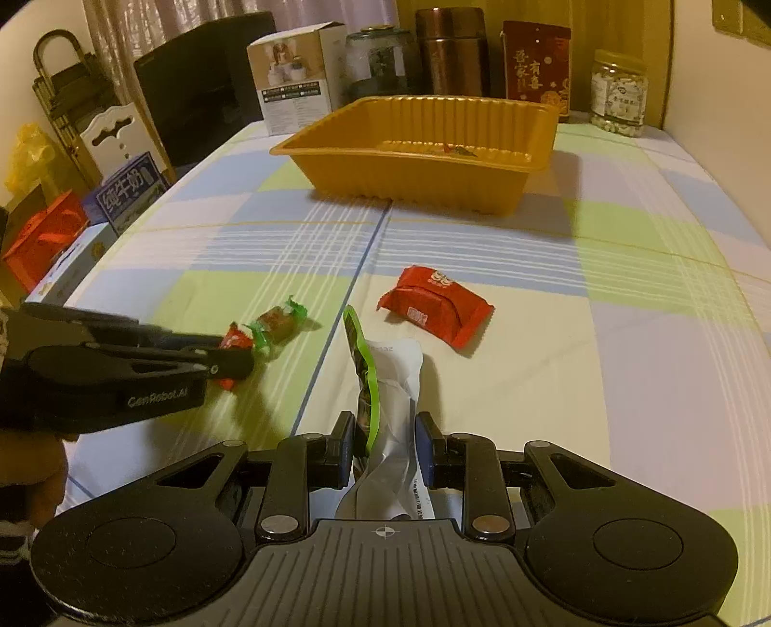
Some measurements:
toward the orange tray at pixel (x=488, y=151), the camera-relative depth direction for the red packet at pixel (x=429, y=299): farther
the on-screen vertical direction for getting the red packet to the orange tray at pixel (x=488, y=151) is up
